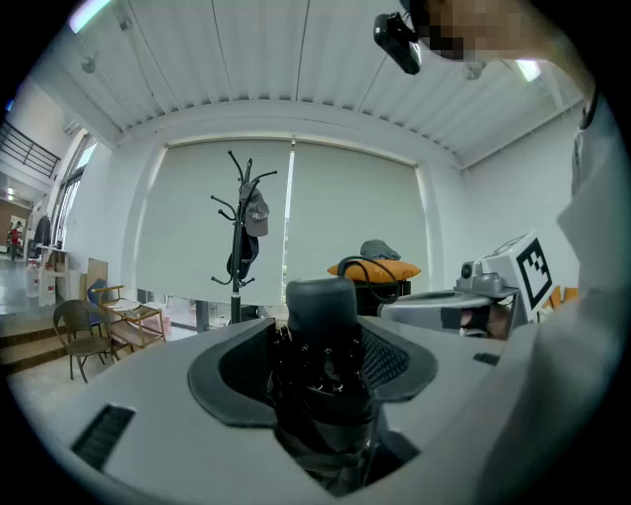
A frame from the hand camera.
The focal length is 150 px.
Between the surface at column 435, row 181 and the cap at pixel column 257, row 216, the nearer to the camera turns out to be the cap at pixel column 257, row 216.
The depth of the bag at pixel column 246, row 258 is 2.5 ft.
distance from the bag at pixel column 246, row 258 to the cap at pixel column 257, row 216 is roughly 0.8 ft
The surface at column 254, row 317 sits 3.9 ft from the camera.
